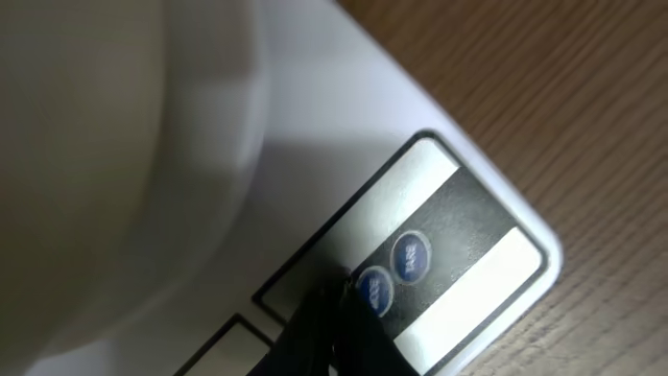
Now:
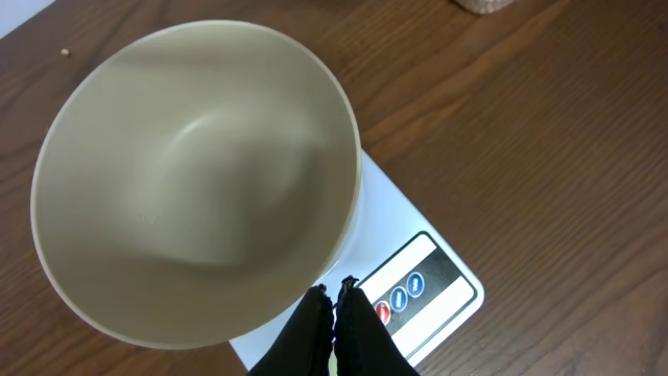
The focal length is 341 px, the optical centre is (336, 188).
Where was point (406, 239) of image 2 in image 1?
[388, 154]
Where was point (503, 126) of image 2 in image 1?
out of view
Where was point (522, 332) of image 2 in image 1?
[624, 315]
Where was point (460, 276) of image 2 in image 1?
[514, 227]
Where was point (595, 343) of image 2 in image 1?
out of view
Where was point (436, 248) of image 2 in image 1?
[459, 168]
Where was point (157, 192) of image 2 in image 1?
out of view
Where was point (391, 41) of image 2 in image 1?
out of view
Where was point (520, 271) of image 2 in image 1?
[628, 194]
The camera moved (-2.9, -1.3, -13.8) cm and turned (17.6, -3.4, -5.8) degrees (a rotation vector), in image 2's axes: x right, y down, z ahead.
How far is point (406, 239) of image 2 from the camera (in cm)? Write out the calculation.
Match in image 1: (388, 154)
Lens distortion: small
With the camera's turn undone = (388, 154) rotated by (-17.6, 3.4, 5.8) degrees = (408, 267)
Shift in y = 267 − 239 = 28 px
Pixels from centre = 267 − 188 = 79 px
Depth = (focal length × move down − pixels from centre × move ahead) / shift = (341 × (-1.3) − 79 × (-13.8)) / 28 = (-443.3 − (-1090.2)) / 28 = 646.9 / 28 = 23.1 cm
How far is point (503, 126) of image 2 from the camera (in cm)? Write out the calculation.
Match in image 1: out of view, so can't triangulate
Estimated depth ≈ 26.3 cm
